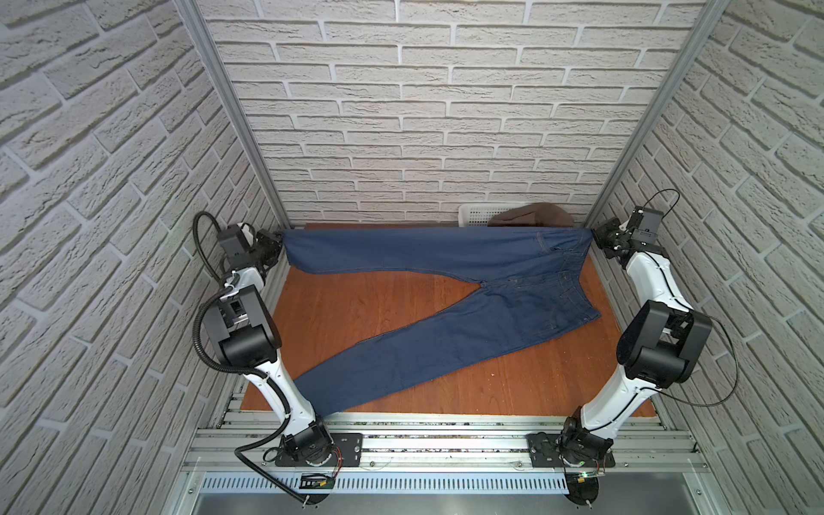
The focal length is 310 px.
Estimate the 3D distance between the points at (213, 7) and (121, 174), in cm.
46.8
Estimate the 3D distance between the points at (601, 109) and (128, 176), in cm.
117.2
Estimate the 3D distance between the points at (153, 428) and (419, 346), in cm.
62.3
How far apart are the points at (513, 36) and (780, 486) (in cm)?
110.2
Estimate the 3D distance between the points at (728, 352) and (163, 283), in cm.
124.6
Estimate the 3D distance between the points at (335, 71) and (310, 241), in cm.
47.7
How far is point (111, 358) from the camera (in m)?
0.558
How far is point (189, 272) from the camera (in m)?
0.751
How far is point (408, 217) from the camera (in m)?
1.249
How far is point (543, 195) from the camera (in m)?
1.179
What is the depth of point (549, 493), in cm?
71.5
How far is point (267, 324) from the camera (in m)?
0.547
